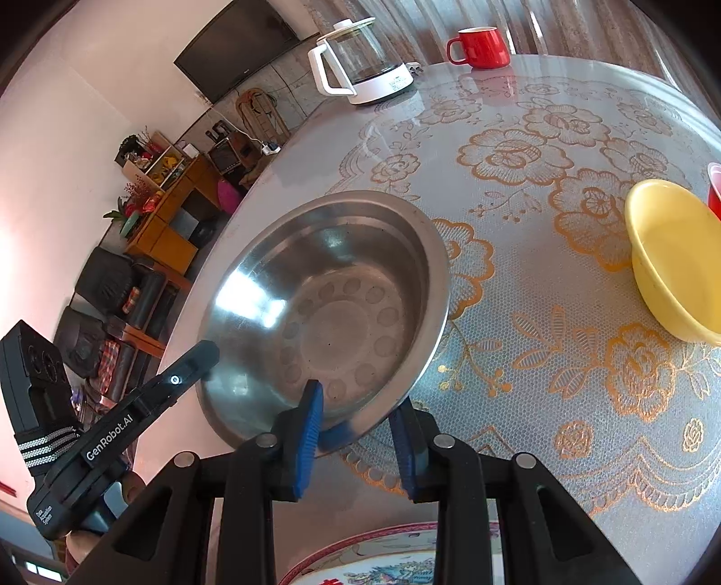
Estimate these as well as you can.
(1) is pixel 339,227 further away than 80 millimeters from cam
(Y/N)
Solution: Y
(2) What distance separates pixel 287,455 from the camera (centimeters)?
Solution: 7.5 centimeters
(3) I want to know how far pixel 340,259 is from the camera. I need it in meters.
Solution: 0.188 meters
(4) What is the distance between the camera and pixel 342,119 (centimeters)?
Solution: 41.8 centimeters
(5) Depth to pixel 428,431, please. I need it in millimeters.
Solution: 83 millimeters
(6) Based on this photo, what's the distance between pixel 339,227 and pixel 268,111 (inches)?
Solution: 84.6 inches
